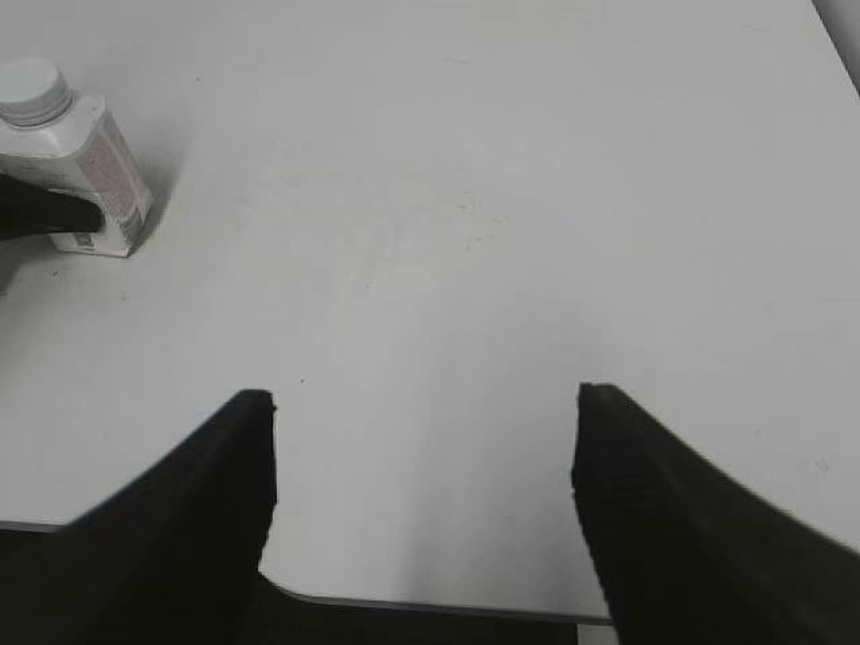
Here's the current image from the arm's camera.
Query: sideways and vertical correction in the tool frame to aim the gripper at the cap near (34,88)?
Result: It's 209 millimetres to the left and 28 millimetres up in the gripper's frame.
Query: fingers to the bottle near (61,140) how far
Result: About 348 millimetres straight-line.
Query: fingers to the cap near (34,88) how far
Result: About 353 millimetres straight-line.
